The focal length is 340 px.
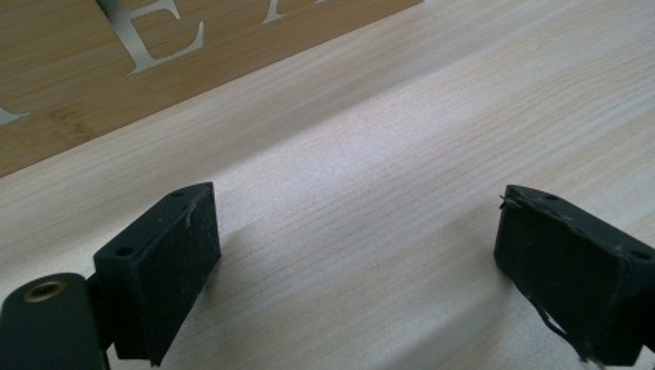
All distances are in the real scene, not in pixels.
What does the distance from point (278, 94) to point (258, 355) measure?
9.2 cm

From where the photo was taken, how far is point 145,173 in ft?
0.380

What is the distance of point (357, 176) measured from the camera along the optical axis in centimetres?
11.5

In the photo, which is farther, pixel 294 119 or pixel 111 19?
pixel 294 119

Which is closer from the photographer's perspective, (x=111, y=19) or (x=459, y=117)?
(x=111, y=19)

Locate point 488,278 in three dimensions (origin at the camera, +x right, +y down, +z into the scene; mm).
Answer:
(49, 28, 99)

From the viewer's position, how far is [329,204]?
0.362ft

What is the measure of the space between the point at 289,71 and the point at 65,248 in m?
0.100

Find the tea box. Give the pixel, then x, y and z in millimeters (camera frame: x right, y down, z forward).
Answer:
(93, 70), at (-71, -35, 102)

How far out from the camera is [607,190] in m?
0.112

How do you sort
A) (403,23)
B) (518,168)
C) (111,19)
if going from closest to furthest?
(111,19), (518,168), (403,23)

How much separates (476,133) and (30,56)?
0.140 metres

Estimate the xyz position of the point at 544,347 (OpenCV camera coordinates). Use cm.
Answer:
(6.0, 4.5, 9.1)

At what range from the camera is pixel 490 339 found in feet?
0.301

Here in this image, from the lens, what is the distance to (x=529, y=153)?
0.119m

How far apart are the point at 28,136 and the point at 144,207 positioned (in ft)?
0.139

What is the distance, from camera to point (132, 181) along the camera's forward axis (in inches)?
4.50

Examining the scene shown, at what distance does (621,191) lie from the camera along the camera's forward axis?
4.39 inches
